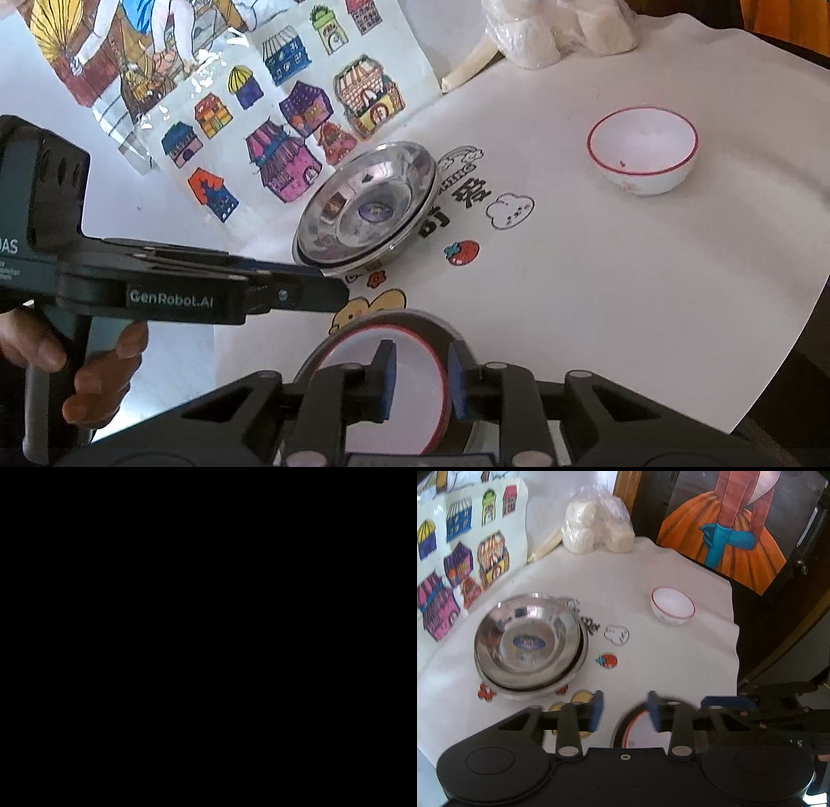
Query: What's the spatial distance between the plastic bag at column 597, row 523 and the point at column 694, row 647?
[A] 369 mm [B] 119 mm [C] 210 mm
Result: A
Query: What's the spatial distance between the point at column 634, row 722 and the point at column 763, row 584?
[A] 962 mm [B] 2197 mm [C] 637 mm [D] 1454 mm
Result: A
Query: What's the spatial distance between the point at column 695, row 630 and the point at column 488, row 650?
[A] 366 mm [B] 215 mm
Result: A
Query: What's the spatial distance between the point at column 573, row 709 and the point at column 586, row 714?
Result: 8 mm.
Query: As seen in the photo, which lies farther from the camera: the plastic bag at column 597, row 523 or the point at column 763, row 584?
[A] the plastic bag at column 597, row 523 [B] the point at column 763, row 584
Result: B
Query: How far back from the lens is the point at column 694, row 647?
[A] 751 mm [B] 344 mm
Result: B
